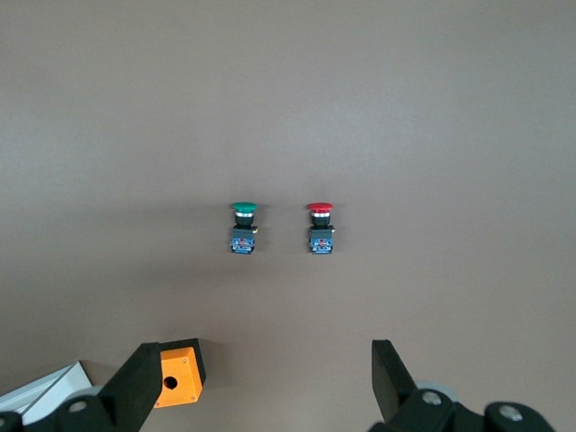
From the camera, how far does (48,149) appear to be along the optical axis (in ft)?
1.873

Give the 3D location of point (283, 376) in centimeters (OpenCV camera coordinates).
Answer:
(-0.8, 28.0, 62.4)

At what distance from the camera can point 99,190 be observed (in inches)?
22.82

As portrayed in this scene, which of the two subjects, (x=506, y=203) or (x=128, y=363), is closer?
(x=128, y=363)

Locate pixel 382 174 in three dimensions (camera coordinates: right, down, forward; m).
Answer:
(0.151, -0.066, 0.571)

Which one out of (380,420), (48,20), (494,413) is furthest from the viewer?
(380,420)

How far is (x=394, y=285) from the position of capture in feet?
1.960

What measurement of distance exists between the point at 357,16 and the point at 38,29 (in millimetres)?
485

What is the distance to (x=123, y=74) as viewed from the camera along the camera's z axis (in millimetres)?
553

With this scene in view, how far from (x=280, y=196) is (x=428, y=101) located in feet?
0.902

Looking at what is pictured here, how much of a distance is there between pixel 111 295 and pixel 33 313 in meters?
0.141

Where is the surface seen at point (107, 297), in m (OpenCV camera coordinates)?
(-0.307, 0.138, 0.606)

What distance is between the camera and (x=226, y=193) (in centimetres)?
57.8

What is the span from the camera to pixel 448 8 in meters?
0.533

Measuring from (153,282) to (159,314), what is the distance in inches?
2.21

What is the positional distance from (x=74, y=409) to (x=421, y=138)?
563 millimetres

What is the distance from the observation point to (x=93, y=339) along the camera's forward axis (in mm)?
617

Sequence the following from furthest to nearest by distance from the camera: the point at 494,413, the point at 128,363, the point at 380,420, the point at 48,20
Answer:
the point at 380,420, the point at 48,20, the point at 128,363, the point at 494,413

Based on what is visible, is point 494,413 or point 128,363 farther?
point 128,363

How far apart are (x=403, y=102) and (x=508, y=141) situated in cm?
18.1

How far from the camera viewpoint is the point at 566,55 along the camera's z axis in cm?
54.1

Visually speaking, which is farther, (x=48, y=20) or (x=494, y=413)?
(x=48, y=20)

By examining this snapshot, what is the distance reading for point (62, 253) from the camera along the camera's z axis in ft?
1.954
